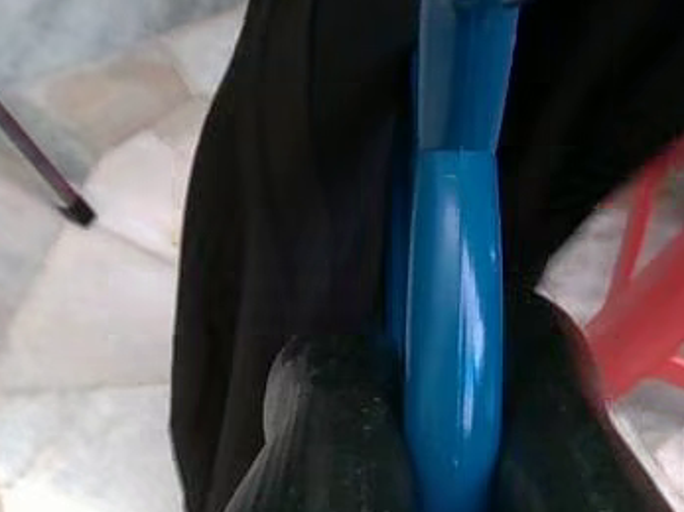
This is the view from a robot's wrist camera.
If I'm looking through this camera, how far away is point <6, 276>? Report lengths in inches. 34
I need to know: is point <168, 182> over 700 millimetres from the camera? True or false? True.
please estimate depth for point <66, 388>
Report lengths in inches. 32
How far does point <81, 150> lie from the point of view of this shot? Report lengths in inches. 38
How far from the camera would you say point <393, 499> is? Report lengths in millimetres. 61
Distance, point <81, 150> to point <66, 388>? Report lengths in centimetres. 30
